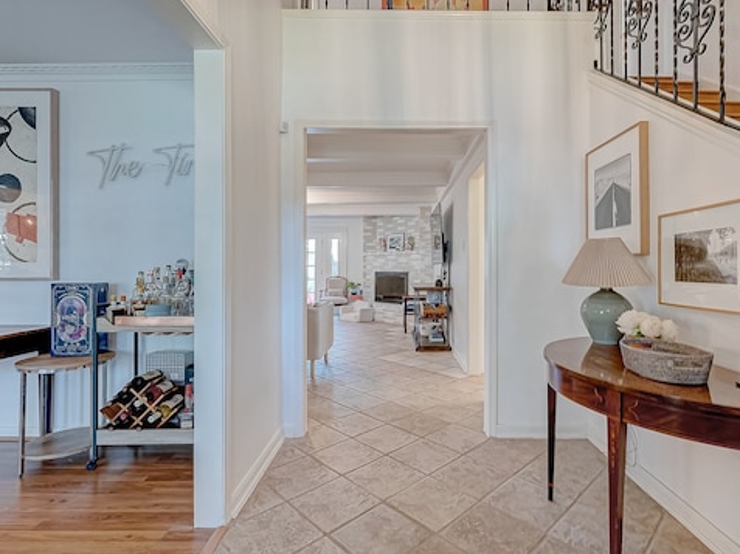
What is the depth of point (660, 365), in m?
1.312
